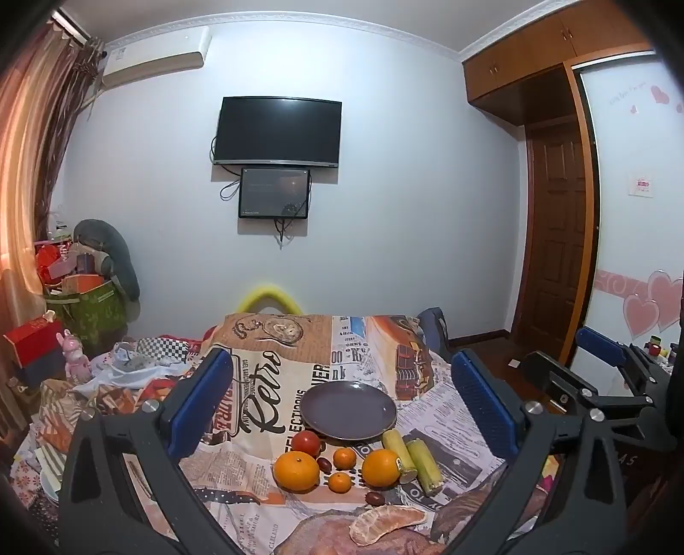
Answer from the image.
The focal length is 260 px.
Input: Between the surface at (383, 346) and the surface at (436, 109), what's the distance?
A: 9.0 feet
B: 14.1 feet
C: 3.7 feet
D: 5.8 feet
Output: D
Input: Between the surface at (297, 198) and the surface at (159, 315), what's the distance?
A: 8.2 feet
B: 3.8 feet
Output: B
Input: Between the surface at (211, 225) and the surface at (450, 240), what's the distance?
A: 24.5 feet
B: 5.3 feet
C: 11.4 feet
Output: B
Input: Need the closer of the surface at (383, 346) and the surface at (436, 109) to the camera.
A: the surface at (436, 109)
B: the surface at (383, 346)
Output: B
